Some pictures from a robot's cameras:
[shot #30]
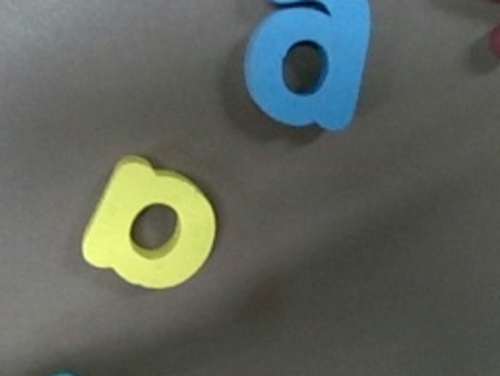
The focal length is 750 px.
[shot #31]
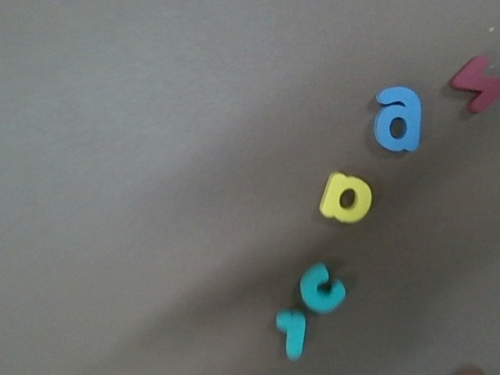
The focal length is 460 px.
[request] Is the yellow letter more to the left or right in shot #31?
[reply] Right.
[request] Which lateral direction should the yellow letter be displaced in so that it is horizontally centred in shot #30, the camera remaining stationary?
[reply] Right.
